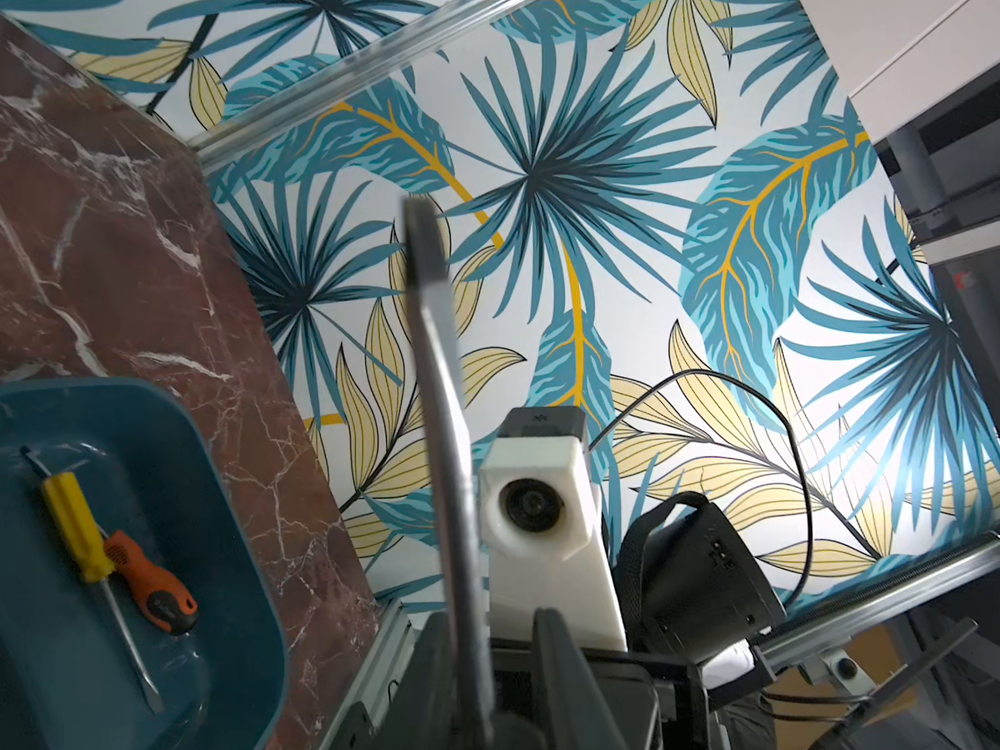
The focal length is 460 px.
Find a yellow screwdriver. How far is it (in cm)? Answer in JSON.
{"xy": [65, 499], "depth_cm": 28.7}
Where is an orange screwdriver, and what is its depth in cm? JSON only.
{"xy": [164, 601], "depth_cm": 32.0}
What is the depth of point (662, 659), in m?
0.167
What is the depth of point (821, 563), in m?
0.695
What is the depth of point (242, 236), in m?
0.745
